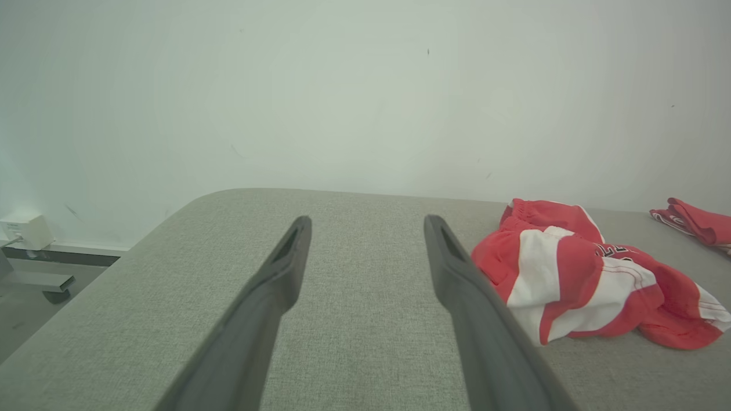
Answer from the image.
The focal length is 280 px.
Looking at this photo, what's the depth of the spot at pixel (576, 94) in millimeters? 588 mm.
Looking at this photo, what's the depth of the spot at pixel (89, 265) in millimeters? 724 mm.
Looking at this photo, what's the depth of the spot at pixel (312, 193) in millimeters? 491 mm.
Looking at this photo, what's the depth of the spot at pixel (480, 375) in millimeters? 62 mm.
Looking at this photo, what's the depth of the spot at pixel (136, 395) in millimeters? 189 mm.
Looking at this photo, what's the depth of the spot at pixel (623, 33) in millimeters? 543 mm.
